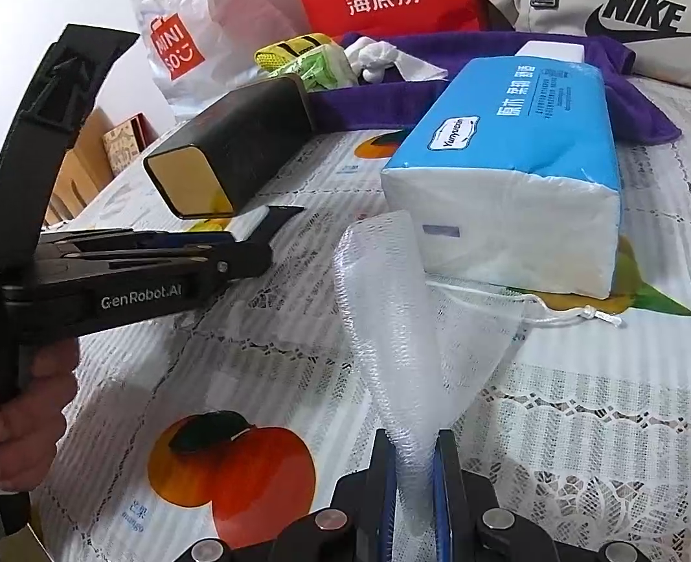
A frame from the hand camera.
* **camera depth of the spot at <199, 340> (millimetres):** 193
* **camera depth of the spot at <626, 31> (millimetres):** 282
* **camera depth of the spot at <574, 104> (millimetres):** 142
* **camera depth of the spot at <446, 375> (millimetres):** 135
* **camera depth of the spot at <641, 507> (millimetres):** 79
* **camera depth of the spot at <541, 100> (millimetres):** 149
